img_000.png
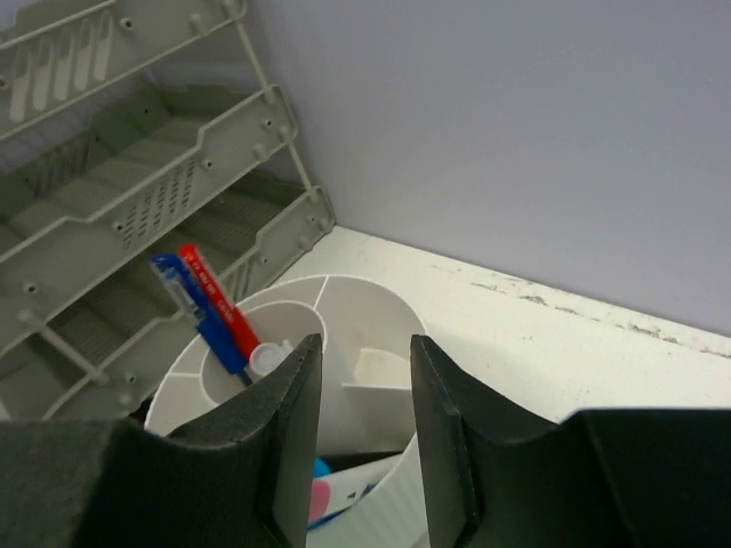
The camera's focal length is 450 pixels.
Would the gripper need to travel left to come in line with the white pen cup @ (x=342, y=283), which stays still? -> Yes
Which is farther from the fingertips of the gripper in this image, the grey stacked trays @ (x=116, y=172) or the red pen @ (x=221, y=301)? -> grey stacked trays
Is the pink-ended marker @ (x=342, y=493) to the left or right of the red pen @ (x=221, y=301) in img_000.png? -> right
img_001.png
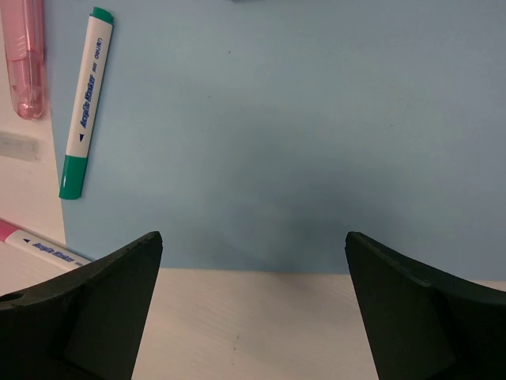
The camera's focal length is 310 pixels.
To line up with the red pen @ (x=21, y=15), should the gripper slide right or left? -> left
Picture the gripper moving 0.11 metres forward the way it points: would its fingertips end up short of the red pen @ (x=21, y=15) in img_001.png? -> Yes
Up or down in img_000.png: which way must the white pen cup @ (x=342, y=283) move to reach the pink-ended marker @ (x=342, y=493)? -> down
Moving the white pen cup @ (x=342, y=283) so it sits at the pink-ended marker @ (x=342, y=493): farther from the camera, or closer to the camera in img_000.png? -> closer
